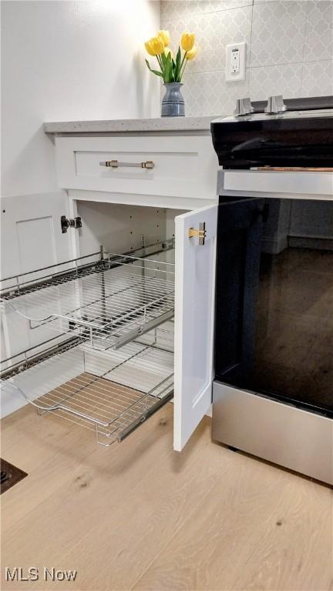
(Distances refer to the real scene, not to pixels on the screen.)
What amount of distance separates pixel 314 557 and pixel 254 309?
587 millimetres

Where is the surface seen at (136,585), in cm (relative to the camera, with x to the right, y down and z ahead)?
(-6, 61, 89)

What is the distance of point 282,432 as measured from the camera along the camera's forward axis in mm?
1150

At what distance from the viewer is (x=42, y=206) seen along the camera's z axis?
1.42 m

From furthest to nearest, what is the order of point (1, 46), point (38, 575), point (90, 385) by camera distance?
point (90, 385) → point (1, 46) → point (38, 575)

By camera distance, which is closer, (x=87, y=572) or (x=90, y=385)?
(x=87, y=572)

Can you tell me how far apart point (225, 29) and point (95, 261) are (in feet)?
3.46

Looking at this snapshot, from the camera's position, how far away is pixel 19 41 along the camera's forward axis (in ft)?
4.20

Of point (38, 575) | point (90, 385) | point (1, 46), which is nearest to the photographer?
point (38, 575)

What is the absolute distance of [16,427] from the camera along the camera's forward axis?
4.62 feet

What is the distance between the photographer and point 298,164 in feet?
3.14

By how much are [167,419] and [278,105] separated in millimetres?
1026

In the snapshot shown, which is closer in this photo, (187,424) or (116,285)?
(187,424)

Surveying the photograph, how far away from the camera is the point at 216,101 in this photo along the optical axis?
1.77 m

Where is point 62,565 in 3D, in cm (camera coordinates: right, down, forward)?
(-23, 60, 93)

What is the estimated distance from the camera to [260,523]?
1.05m

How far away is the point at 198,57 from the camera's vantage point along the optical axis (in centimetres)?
177

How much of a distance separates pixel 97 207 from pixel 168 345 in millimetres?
597

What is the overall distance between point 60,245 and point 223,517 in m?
1.01

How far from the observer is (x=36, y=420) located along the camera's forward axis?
56.9 inches

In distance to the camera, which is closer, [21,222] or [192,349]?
[192,349]

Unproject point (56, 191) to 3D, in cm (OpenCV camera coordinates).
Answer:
(-38, -37, 149)

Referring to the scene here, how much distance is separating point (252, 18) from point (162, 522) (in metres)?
1.75
